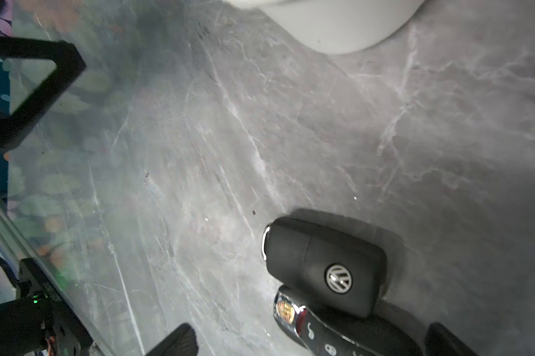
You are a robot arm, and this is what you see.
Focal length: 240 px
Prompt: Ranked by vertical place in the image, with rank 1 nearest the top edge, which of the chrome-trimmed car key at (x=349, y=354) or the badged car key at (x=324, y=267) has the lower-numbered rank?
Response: the badged car key

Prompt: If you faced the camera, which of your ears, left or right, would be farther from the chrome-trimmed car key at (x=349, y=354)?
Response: right

